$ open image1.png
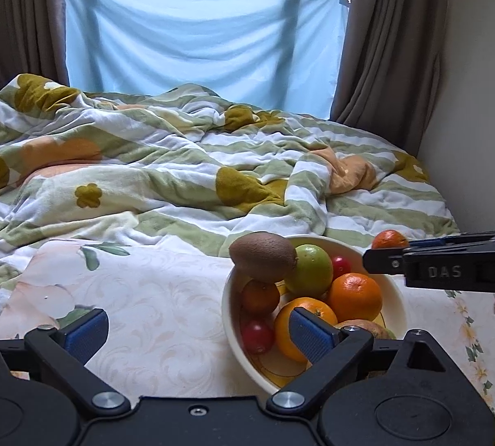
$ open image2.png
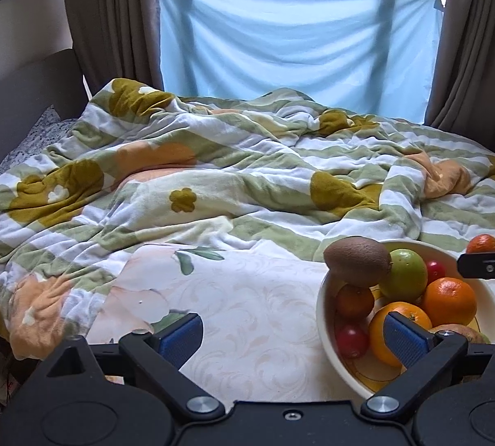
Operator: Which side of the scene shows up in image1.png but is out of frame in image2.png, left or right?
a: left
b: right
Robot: b
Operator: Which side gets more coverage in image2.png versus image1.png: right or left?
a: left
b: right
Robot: a
